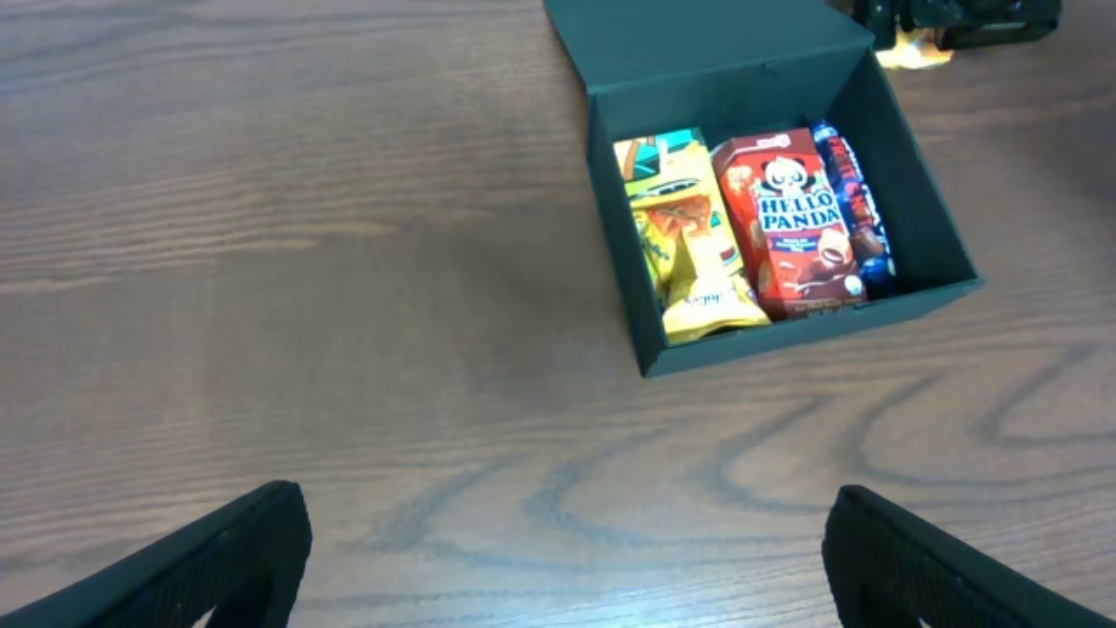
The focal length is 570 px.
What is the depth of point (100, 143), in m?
0.46
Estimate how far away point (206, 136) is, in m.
0.46
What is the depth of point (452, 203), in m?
0.44
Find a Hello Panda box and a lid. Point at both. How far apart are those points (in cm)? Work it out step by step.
Hello Panda box: pixel (785, 211), depth: about 37.4 cm
Lid: pixel (637, 40), depth: about 40.8 cm
Difference in the image plane: about 16.0 cm
Depth difference = 40.8 - 37.4 = 3.4 cm
Total distance = sqrt(difference in the image plane^2 + depth difference^2) = sqrt(16.0^2 + 3.4^2) = 16.4 cm
